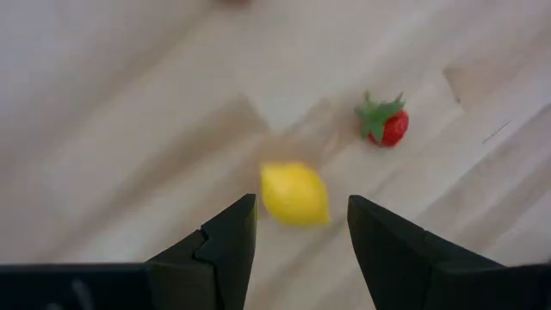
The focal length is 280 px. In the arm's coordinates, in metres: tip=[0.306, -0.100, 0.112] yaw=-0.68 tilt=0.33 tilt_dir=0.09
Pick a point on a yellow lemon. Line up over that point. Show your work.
Yellow lemon: at (294, 194)
Where the gripper would land: (255, 163)
Offset right in the image ≈ 0.022 m
Offset up in the image ≈ -0.018 m
Image right, in the arm's axes = (cos(yaw), sin(yaw)) = (cos(-0.68), sin(-0.68)) = (0.778, -0.629)
Image up, in the arm's axes = (-sin(yaw), cos(yaw)) = (0.629, 0.778)
Move = offset right · image right + offset up · image up = 0.022 · (0.778, -0.629) + (-0.018) · (0.629, 0.778) = (0.006, -0.028) m
Goal = tip + move = (0.306, -0.100) + (0.006, -0.028) = (0.312, -0.128) m
Length of the move = √(0.006² + (-0.028)²) = 0.029 m
Lined up before the move (within 0.02 m)? 0.029 ≥ 0.02, so no
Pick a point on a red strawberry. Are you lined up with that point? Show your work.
Red strawberry: at (385, 122)
Where the gripper would land: (255, 163)
Offset right in the image ≈ 0.097 m
Offset up in the image ≈ 0.033 m
Image right, in the arm's axes = (cos(yaw), sin(yaw)) = (cos(-0.68), sin(-0.68)) = (0.778, -0.629)
Image up, in the arm's axes = (-sin(yaw), cos(yaw)) = (0.629, 0.778)
Move = offset right · image right + offset up · image up = 0.097 · (0.778, -0.629) + 0.033 · (0.629, 0.778) = (0.096, -0.035) m
Goal = tip + move = (0.306, -0.100) + (0.096, -0.035) = (0.402, -0.135) m
Length of the move = √(0.096² + (-0.035)²) = 0.102 m
Lined up (within 0.02 m)? 0.102 ≥ 0.02, so no
